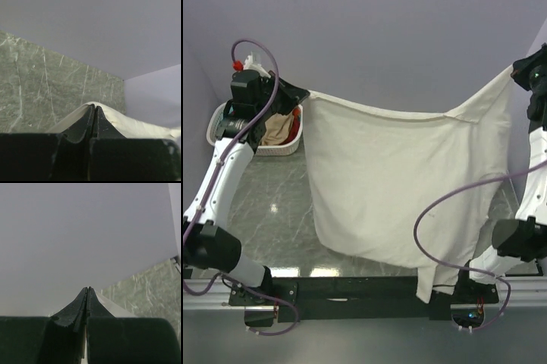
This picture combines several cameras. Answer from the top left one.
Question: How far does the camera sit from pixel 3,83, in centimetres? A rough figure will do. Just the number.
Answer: 45

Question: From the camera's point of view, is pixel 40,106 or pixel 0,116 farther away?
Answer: pixel 40,106

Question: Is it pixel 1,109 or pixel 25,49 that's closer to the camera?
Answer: pixel 1,109

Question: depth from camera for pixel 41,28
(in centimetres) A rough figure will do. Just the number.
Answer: 48

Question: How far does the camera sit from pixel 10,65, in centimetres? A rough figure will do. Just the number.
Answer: 47

